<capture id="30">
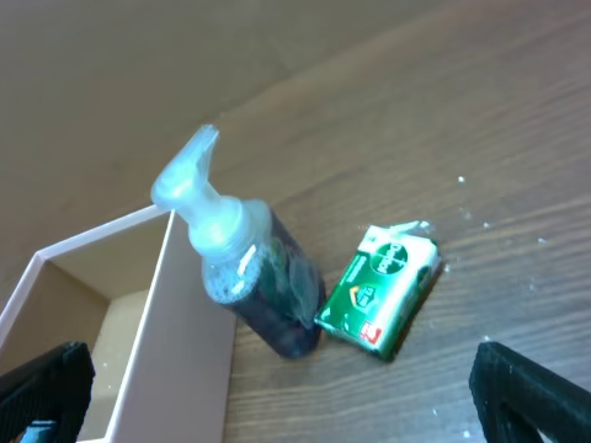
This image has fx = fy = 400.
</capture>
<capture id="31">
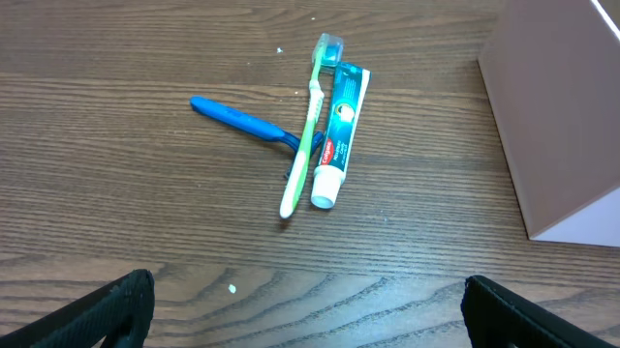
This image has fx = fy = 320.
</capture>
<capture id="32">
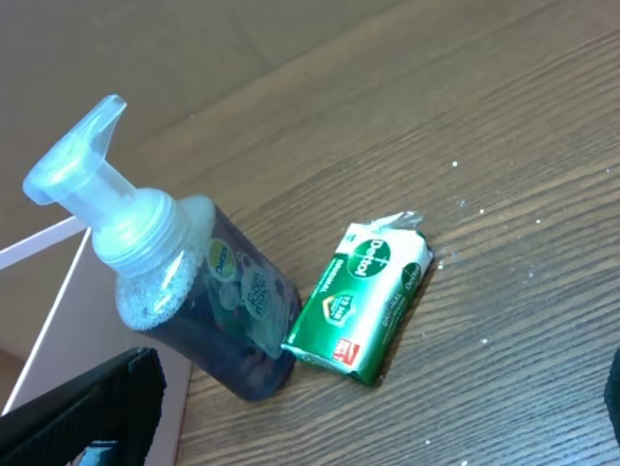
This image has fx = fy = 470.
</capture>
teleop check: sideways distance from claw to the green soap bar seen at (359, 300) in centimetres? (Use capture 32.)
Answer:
left 1.1 centimeters
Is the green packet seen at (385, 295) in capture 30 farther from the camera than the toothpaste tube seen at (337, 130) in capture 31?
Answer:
yes
